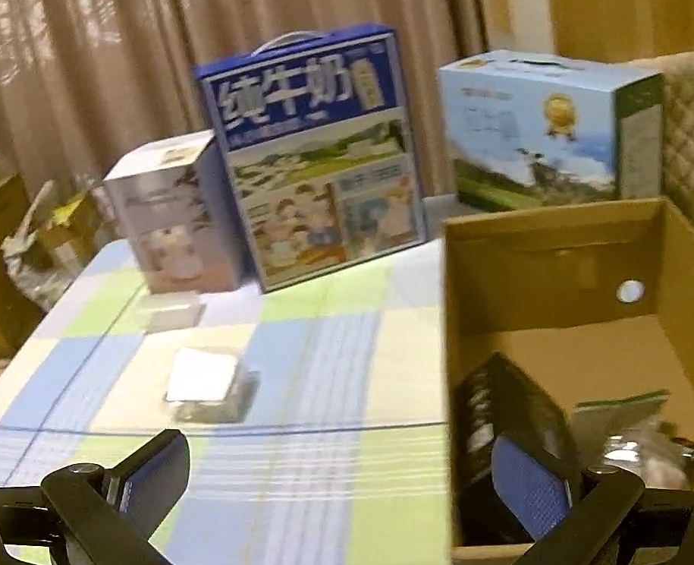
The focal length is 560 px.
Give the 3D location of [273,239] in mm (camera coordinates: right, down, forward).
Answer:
(-85, -50, 660)

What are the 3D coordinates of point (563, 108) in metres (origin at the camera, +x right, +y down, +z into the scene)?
(0.236, -0.191, 0.569)

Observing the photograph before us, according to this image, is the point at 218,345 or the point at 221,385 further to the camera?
the point at 218,345

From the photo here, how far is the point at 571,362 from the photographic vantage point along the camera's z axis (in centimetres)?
48.3

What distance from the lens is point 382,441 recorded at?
0.455 meters

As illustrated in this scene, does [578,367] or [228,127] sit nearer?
[578,367]

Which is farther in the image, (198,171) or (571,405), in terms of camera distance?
(198,171)

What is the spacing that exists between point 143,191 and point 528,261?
0.443 meters

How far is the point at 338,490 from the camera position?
418mm

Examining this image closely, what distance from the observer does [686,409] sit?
40.1 centimetres

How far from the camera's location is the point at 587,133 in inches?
21.89

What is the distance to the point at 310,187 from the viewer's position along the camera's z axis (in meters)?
0.641

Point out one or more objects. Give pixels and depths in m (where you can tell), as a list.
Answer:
- black case (502,408)
- foil pouch (615,420): 0.369 m

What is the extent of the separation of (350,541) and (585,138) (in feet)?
1.516

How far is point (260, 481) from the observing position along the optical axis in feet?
1.445

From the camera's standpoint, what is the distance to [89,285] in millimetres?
806

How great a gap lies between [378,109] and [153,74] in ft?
4.079

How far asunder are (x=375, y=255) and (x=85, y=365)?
1.250 feet
